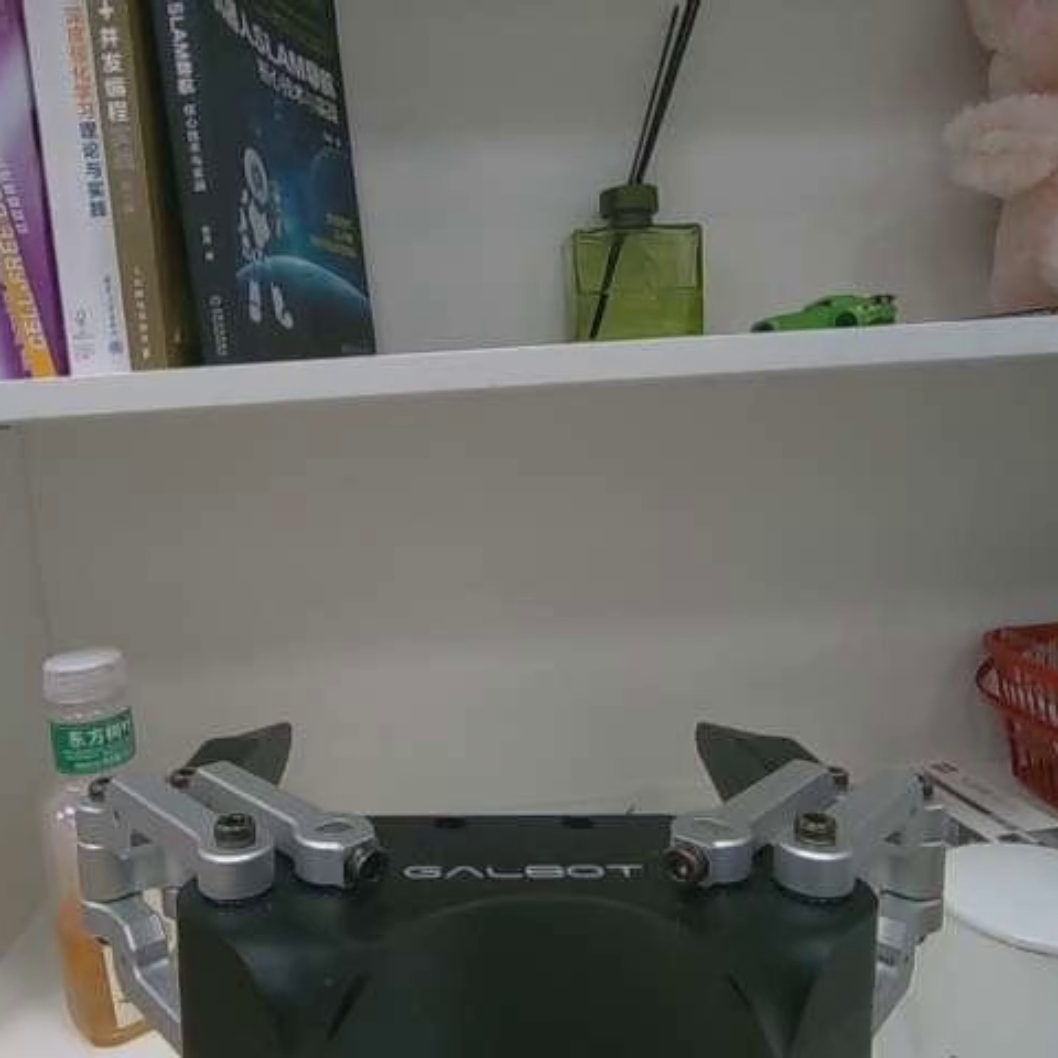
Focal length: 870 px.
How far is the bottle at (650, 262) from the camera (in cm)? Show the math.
Real size ~ 9.2 cm
Edge pixels: (569, 262), (702, 262)
Size in pixels = 702 - 569 = 133 px
Distance from the camera = focal length * real size / size in pixels = 870 * 9.2 / 133 = 60.2 cm
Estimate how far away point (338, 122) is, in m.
0.583
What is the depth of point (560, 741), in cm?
68.8
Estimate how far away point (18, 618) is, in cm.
59.8
